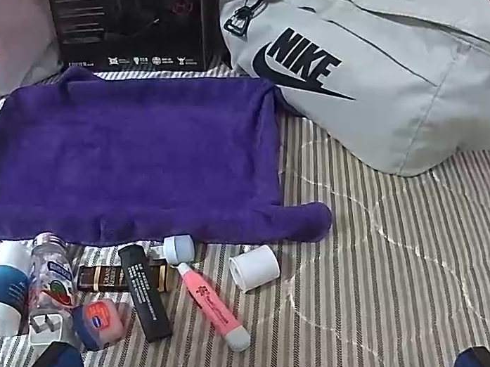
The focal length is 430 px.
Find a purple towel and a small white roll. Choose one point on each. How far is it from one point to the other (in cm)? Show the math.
Purple towel: at (98, 162), depth ≈ 42.7 cm
Small white roll: at (258, 267), depth ≈ 32.8 cm
Offset across the image ≈ 19.7 cm
Depth offset = 42.7 - 32.8 = 9.9 cm
Distance = sqrt(offset across the image^2 + depth offset^2) = sqrt(19.7^2 + 9.9^2) = 22.0 cm
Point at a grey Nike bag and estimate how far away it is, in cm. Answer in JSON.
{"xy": [410, 67], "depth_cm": 34.6}
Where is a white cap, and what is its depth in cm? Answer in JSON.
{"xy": [238, 337], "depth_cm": 30.4}
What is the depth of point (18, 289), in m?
0.304
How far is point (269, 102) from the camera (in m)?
0.447
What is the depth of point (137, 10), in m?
0.481
